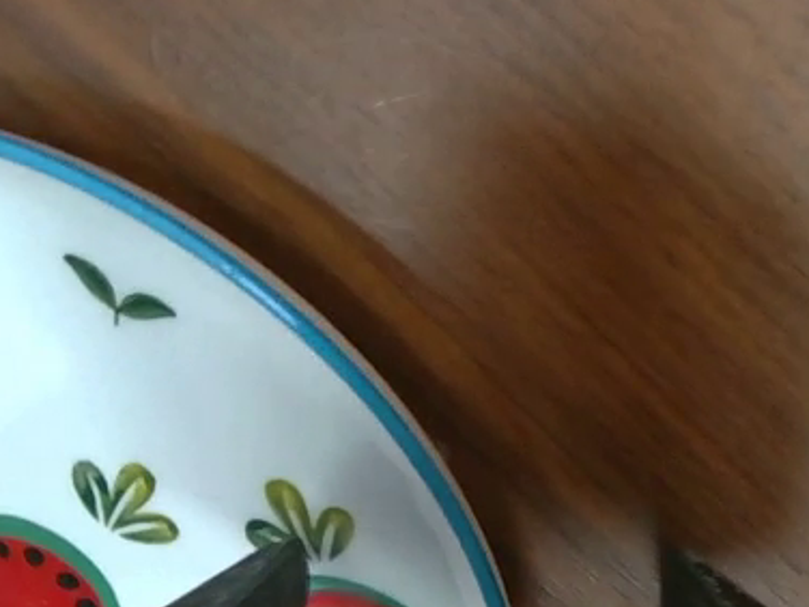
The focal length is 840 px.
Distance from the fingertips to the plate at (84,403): 0.076 meters.
